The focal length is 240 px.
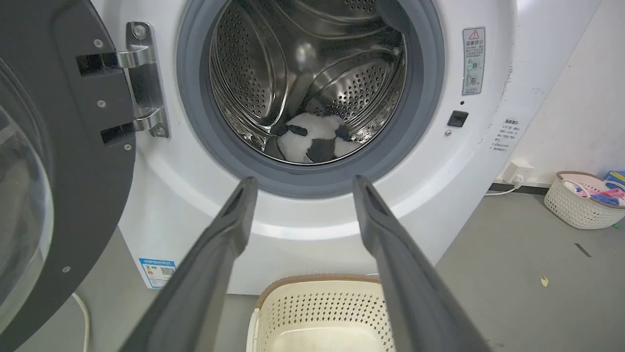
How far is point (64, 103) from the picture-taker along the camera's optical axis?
0.695 feet

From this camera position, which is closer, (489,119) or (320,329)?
(489,119)

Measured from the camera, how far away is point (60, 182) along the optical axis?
22.7cm

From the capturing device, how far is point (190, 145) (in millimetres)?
350

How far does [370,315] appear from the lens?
510 mm

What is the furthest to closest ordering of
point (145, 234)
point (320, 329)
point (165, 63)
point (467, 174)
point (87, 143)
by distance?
point (320, 329)
point (145, 234)
point (467, 174)
point (165, 63)
point (87, 143)

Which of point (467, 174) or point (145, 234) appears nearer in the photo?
point (467, 174)

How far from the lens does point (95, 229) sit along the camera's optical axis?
0.277 m

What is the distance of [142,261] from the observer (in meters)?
0.465

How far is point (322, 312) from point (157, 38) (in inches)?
21.93

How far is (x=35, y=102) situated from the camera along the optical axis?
19.3 cm

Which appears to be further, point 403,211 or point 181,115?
point 403,211

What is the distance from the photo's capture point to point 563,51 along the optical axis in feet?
0.854

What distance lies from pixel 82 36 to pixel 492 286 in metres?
0.988

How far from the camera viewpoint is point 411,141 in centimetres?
34.6

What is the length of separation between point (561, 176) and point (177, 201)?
56.56 inches

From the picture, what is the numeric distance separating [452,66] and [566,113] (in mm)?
1043

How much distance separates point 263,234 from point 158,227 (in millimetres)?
181

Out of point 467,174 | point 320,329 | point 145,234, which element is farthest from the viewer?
point 320,329

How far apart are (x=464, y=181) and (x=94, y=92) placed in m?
0.484

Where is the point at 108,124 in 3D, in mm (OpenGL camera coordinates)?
(-212, 49, -252)

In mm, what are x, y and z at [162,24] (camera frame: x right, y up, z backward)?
(-161, 165, -263)

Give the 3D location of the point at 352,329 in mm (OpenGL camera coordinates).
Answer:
(103, -352, -519)
